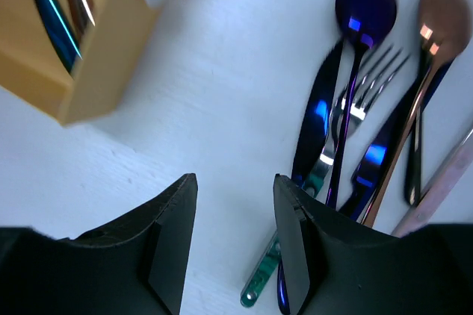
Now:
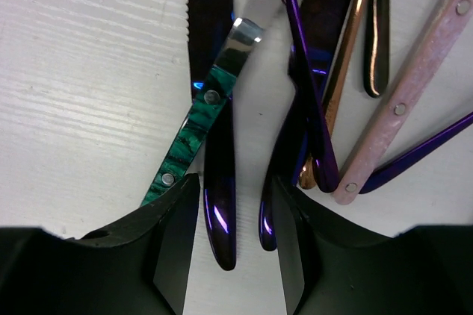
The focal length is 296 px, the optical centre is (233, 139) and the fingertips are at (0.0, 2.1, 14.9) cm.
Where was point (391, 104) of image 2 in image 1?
[416, 213]
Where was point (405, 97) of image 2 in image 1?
[425, 210]
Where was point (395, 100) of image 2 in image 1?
[419, 211]
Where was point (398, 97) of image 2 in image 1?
[421, 209]
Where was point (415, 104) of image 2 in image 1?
[431, 215]
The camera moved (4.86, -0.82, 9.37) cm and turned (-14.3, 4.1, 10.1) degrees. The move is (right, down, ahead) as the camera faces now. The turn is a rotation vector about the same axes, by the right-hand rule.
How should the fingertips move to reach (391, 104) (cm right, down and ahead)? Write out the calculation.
Match in image 1: (416, 213)
Lens distortion: small
Corrected for the turn = (416, 213) rotated by (14.3, -4.1, -10.1) degrees = (388, 107)
Shift in x = 388 − 391 = -3 px, too small to triangulate
Estimated depth ≈ 13.4 cm
Right of the camera = (x − centre x) × depth / focal length = (391 − 233) × 13.4 / 296 = 7.2 cm
Down from the camera = (y − centre y) × depth / focal length = (104 − 139) × 13.4 / 296 = -1.6 cm
From the fingertips = (right, down, depth) − fingertips = (7.2, -1.6, 13.4) − (0.0, 2.1, 14.9) = (7.2, -3.7, -1.5) cm
If I closed now, would that point be between the fingertips? no
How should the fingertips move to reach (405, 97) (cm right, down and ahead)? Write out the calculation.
Match in image 1: (425, 210)
Lens distortion: small, but the parallax is too slight for a reliable depth
Estimated depth ≈ 13.2 cm
Right of the camera = (x − centre x) × depth / focal length = (405 − 233) × 13.2 / 296 = 7.7 cm
Down from the camera = (y − centre y) × depth / focal length = (97 − 139) × 13.2 / 296 = -1.9 cm
From the fingertips = (right, down, depth) − fingertips = (7.7, -1.9, 13.2) − (0.0, 2.1, 14.9) = (7.7, -4.0, -1.7) cm
If I closed now, would that point be between the fingertips? no
